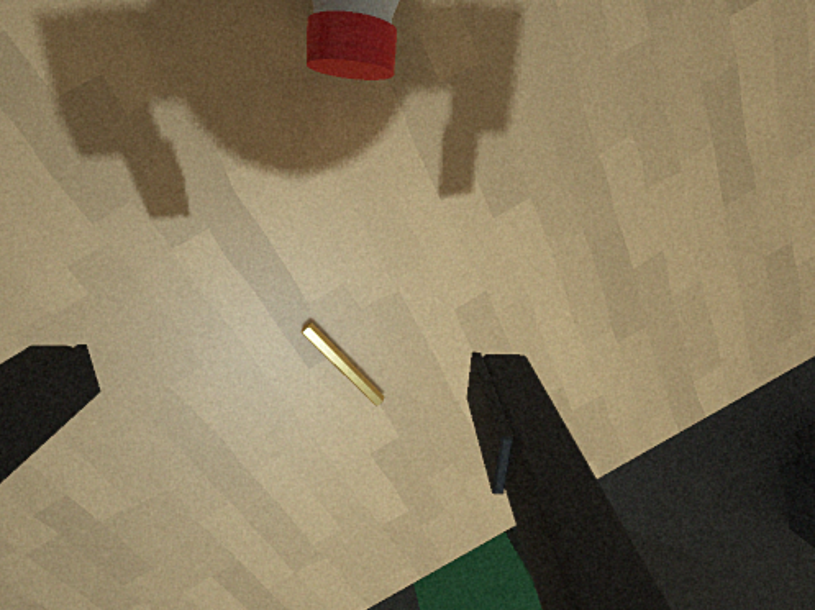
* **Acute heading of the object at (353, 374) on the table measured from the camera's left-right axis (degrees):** 52
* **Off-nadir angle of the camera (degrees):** 22
